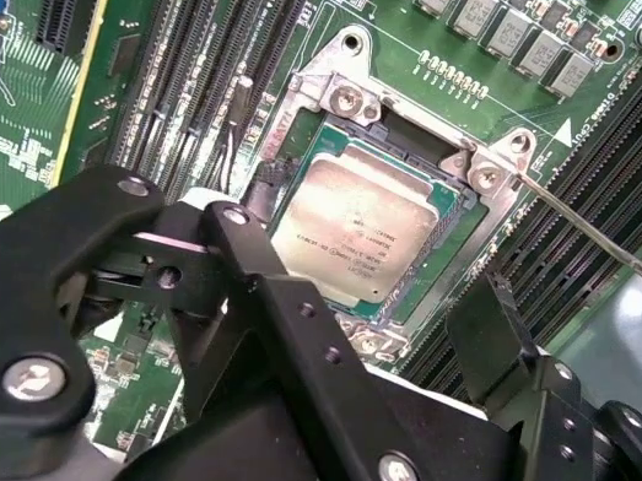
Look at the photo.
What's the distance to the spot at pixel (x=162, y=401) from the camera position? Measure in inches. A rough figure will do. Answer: I'd say 8 inches.
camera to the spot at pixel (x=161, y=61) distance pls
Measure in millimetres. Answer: Close to 131 millimetres.
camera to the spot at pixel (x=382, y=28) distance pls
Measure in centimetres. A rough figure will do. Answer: It's roughly 13 centimetres from the lens.
